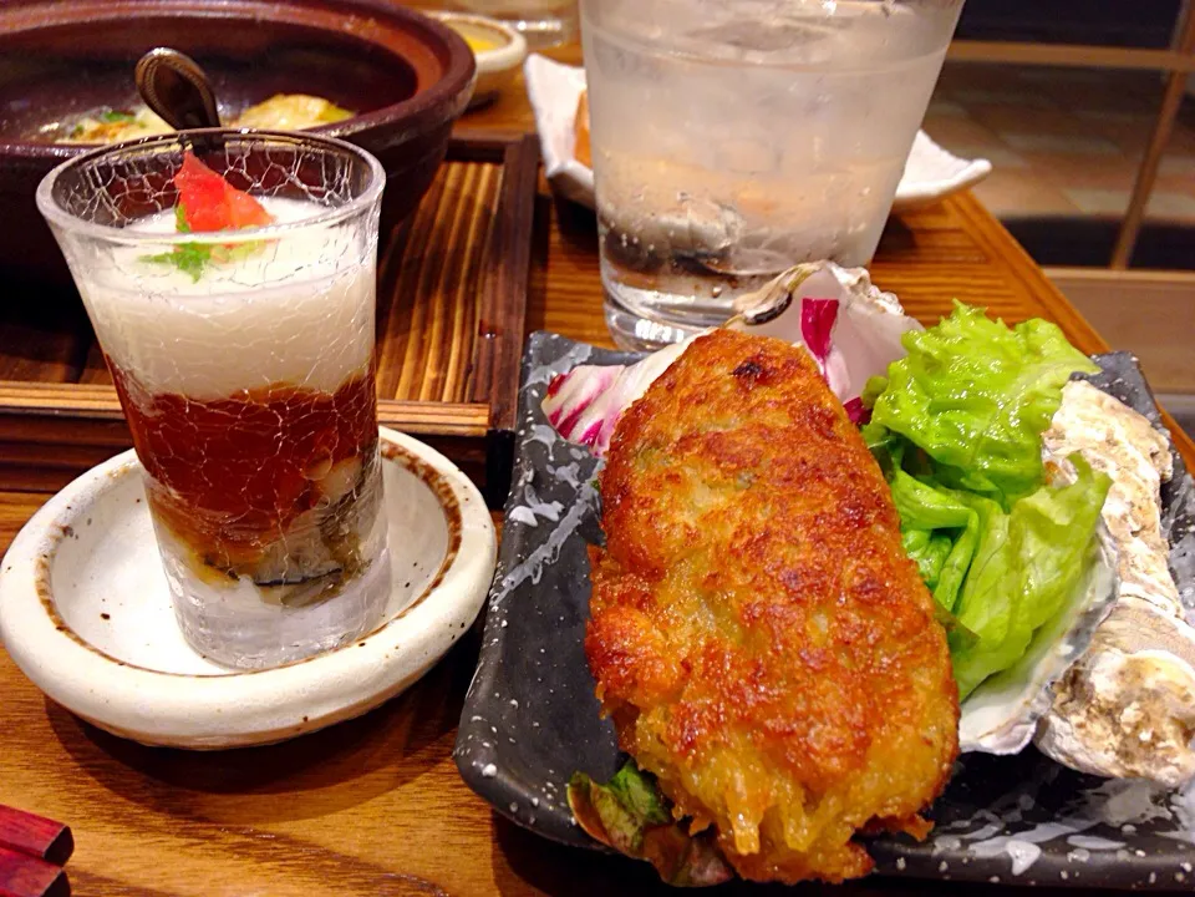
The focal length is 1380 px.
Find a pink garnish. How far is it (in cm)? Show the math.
Pixel: (818, 327)
Opposite edges: (818, 299), (823, 373)
Apparent size = √((823 − 818)² + (373 − 299)²) = 74 px
Real size ≈ 1.5 cm
Depth = focal length × real size / apparent size = 1380 × 1.5 / 74 = 28.0 cm
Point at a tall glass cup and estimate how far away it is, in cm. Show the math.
Pixel: (243, 378)
Opposite edges: (194, 131), (299, 658)
Apparent size = √((299 − 194)² + (658 − 131)²) = 537 px
Real size ≈ 8.8 cm
Depth = focal length × real size / apparent size = 1380 × 8.8 / 537 = 22.6 cm
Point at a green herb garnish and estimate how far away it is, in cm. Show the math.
Pixel: (201, 251)
Opposite edges: (142, 256), (263, 246)
Apparent size = √((263 − 142)² + (256 − 246)²) = 121 px
Real size ≈ 1.8 cm
Depth = focal length × real size / apparent size = 1380 × 1.8 / 121 = 20.5 cm
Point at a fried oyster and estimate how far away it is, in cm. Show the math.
Pixel: (764, 618)
Opposite edges: (697, 341), (832, 880)
Apparent size = √((832 − 697)² + (880 − 341)²) = 556 px
Real size ≈ 8.3 cm
Depth = focal length × real size / apparent size = 1380 × 8.3 / 556 = 20.6 cm
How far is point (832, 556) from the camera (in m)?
0.211
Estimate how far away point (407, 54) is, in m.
0.354
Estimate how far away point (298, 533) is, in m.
0.235
